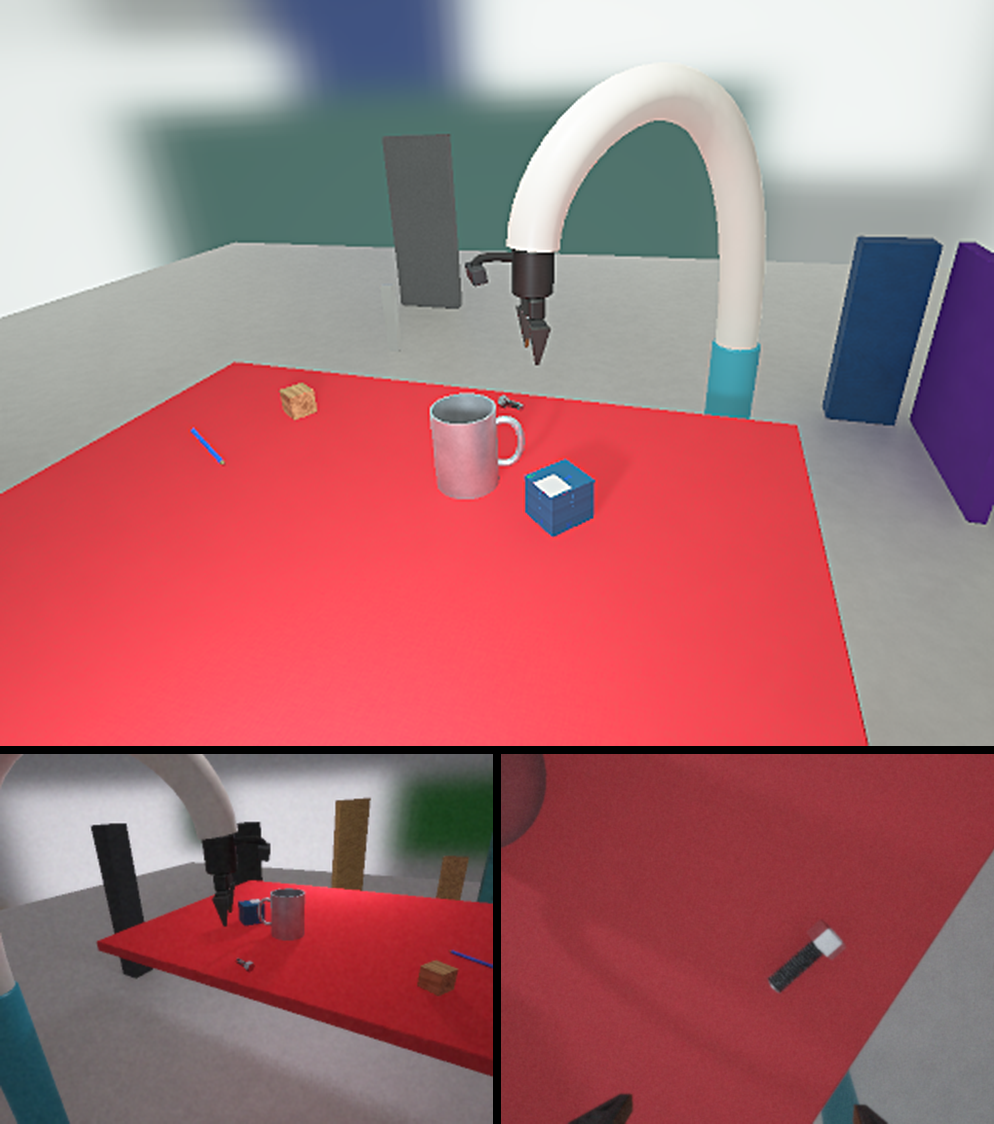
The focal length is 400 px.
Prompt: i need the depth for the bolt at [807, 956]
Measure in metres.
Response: Approximately 0.218 m.

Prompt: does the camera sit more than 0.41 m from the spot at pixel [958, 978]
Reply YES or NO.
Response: YES.

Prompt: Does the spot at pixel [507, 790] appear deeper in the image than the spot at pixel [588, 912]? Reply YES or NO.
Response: NO.

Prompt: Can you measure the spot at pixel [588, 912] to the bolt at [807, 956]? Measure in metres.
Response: Approximately 0.130 m.

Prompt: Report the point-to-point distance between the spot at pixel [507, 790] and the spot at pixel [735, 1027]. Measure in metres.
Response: Approximately 0.172 m.

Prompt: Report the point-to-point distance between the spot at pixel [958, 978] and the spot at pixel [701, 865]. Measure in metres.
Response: Approximately 0.979 m.

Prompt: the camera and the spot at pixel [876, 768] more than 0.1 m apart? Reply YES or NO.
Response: YES.

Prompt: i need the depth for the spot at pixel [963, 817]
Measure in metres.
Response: Approximately 0.210 m.

